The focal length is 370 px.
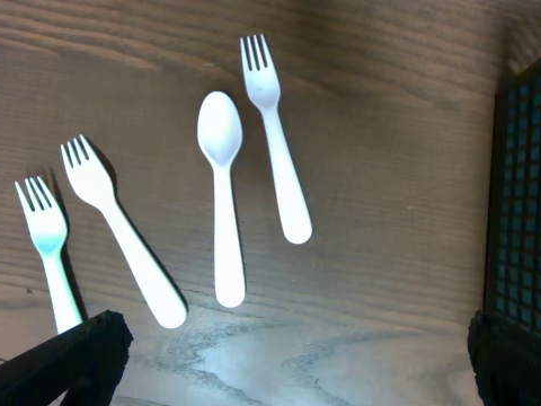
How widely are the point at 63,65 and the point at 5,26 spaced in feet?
0.167

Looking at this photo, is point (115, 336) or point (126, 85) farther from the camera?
point (126, 85)

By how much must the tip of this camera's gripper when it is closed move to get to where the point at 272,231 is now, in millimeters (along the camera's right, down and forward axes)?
(-4, -12, 189)

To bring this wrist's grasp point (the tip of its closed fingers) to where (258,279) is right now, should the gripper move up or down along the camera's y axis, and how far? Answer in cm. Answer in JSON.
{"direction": "down", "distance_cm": 2.5}

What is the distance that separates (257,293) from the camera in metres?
0.283

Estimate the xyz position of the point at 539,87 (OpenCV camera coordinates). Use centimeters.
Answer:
(18.2, -7.8, 23.4)

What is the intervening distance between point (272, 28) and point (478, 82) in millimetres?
174

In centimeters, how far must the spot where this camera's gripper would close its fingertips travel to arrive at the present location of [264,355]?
20.5

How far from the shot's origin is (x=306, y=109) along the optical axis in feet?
0.942

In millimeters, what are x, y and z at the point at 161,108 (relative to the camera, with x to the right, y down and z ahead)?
(-83, -72, 285)

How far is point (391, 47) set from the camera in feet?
0.949

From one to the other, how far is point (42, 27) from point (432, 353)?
393 mm

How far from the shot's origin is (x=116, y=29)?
28.6 cm

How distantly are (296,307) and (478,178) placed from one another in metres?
0.180

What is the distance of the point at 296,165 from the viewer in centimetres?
28.6

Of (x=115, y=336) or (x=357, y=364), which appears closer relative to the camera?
(x=115, y=336)

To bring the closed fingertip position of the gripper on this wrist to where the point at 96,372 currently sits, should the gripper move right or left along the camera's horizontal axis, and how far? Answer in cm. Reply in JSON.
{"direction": "left", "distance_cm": 4.7}

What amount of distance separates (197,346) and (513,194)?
0.259 metres

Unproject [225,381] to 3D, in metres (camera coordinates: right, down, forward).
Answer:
(-0.034, 0.136, 0.281)

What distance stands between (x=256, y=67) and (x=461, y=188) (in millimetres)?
190

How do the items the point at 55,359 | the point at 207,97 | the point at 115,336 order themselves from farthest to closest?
the point at 207,97
the point at 115,336
the point at 55,359

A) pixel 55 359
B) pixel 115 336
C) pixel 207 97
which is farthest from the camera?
pixel 207 97

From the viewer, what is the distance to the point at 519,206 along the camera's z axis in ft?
0.814

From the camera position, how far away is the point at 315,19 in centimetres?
28.9

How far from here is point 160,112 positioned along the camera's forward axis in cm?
28.5

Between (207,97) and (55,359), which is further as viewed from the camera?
(207,97)

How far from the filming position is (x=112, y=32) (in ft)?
0.939
